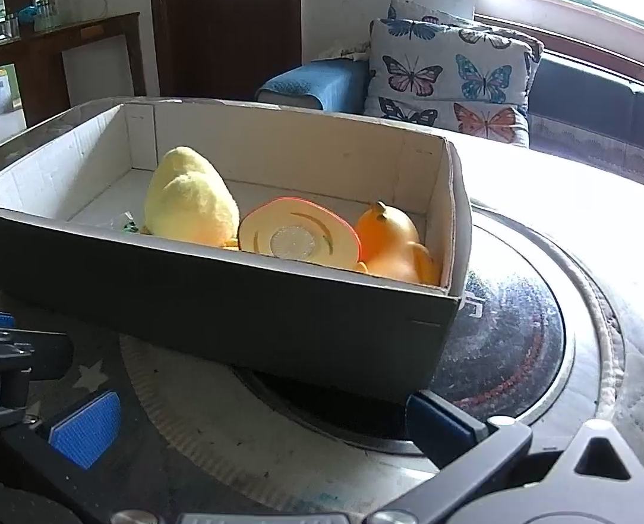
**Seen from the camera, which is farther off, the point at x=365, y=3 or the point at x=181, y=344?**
the point at x=365, y=3

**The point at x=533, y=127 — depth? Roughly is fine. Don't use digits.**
one hundred fifty-nine centimetres

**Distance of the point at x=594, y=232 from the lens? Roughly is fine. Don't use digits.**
thirty-six centimetres

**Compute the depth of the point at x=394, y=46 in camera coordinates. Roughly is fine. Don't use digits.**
one hundred forty-nine centimetres

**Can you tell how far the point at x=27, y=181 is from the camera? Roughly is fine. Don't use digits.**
twenty-five centimetres

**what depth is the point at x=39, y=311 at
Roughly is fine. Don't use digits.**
twenty-three centimetres

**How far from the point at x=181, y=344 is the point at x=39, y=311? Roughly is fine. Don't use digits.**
eleven centimetres

